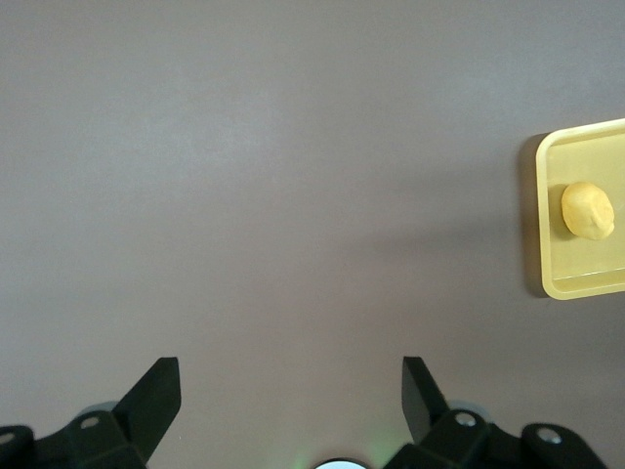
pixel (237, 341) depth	25.7 in
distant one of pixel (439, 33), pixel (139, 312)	pixel (139, 312)
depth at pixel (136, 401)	4.7 in
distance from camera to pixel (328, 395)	26.3 in
